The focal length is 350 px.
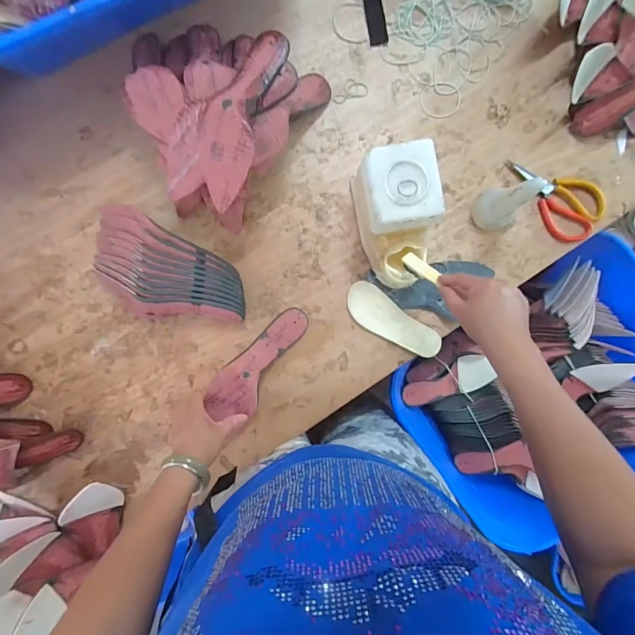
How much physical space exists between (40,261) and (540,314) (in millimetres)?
974

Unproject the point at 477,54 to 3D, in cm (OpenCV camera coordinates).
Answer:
(28.4, -46.6, 62.5)

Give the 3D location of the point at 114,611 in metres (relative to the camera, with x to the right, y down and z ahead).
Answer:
(-0.184, 0.267, 0.320)

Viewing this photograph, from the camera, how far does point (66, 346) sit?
0.607 meters

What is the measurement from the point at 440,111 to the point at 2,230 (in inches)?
31.09

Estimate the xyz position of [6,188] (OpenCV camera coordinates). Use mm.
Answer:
(-530, -219, 600)

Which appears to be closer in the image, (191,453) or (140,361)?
(191,453)

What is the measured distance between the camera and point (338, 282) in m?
0.626

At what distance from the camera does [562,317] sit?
753 mm

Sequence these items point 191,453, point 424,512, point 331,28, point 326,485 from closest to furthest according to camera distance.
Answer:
point 424,512 < point 326,485 < point 191,453 < point 331,28

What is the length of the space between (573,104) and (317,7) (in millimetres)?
475

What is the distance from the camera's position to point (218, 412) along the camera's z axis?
587 millimetres

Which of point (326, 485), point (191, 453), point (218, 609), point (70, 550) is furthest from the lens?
point (70, 550)

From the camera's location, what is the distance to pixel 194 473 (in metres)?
0.477

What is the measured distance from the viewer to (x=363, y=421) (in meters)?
0.713

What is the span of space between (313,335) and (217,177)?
0.296 metres

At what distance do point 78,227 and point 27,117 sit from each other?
195 mm

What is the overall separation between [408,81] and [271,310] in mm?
472

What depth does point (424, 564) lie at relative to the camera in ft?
0.690

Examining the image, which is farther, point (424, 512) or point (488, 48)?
point (488, 48)

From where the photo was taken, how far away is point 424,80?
0.622 meters

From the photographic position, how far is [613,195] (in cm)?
62.8
